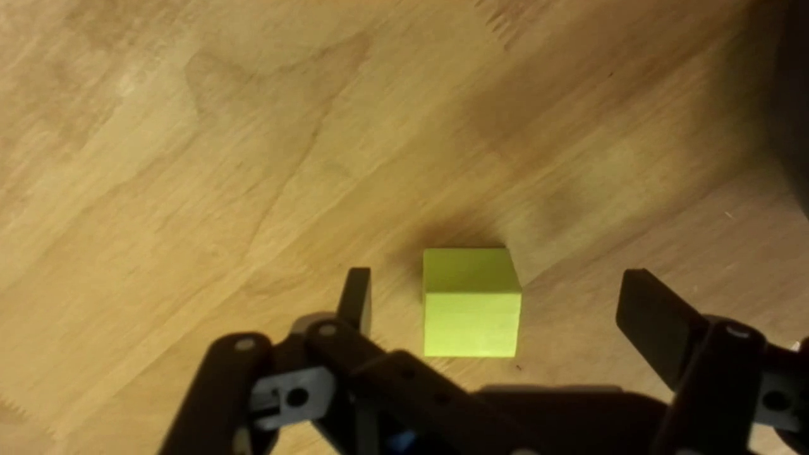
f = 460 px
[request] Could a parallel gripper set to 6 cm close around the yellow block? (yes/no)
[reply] yes
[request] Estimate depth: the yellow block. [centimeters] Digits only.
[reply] 16.7
